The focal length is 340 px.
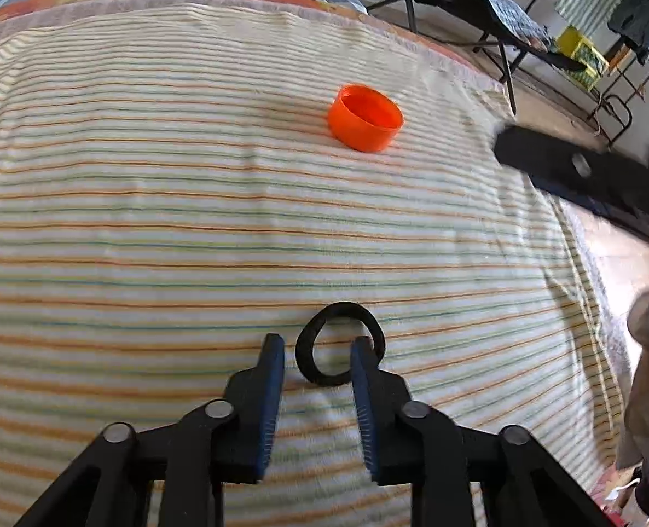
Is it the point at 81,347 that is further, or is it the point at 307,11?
the point at 307,11

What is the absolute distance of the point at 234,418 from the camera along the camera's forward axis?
2.90 inches

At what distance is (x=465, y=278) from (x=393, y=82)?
0.186m

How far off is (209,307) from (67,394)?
0.072 m

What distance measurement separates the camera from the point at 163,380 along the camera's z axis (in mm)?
112

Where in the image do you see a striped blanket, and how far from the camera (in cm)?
(150,221), 13.7 cm

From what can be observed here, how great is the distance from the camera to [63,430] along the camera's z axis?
8.8cm

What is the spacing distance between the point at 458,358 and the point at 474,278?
5.5cm

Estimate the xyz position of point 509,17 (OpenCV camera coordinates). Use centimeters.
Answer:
(62.3, -81.2, 77.1)

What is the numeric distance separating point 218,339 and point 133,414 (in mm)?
47

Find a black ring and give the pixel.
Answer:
[340, 345]

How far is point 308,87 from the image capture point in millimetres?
219

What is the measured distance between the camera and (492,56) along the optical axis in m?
1.428

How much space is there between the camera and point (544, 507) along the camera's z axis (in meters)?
0.047

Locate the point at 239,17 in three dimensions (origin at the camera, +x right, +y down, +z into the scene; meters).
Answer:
(-0.076, -0.225, 0.242)

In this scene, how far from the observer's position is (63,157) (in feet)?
0.435

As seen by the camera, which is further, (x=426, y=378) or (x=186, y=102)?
(x=186, y=102)

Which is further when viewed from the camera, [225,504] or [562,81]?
[562,81]

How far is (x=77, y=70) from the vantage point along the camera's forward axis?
0.525ft
